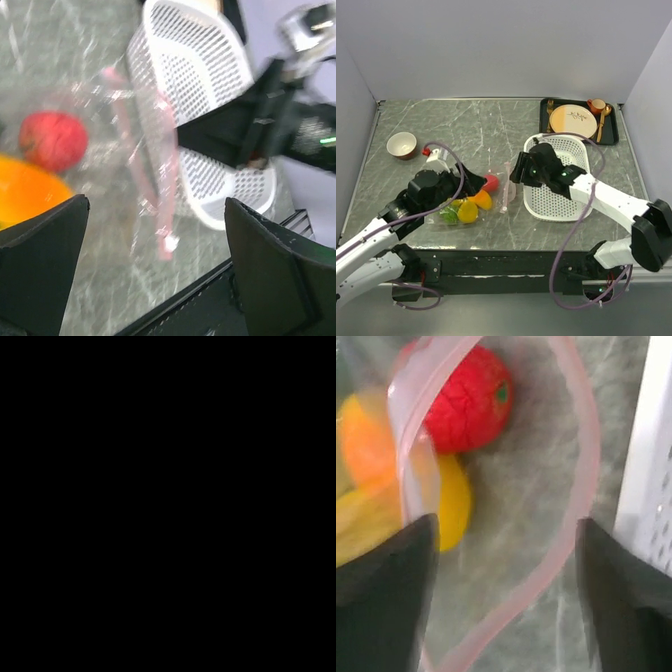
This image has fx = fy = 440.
[request] Say the depth of the red tomato @ 469,398. Report lengths in centimeters. Answer in JSON.
[reply] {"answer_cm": 22.7}
[request] In this image, which is closer: pixel 404,591 or the pink zipper @ 588,447? Answer in JSON.
[reply] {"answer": "pixel 404,591"}
[request] Measure how far pixel 634,611 and the pink zipper @ 588,447 are from each other. Report lengths in centimeters. Answer in JSON.
[reply] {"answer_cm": 18.3}
[request] What's the depth of pixel 549,428 in this frame? Report lengths in centimeters. Answer in JSON.
[reply] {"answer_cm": 26.3}
